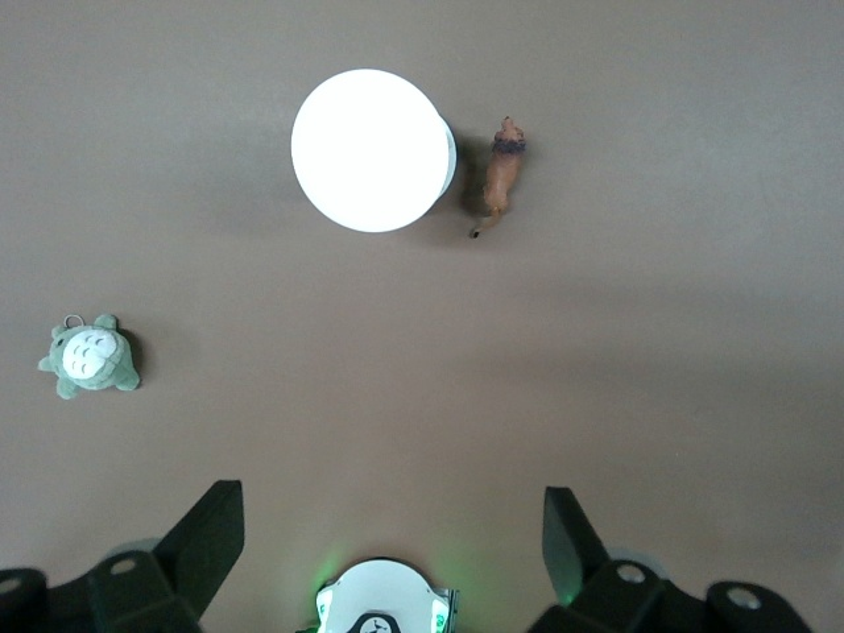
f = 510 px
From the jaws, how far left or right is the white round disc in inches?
1.2 inches left.
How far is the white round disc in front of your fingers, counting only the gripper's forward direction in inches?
Approximately 8.6 inches.
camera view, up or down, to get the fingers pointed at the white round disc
Up.
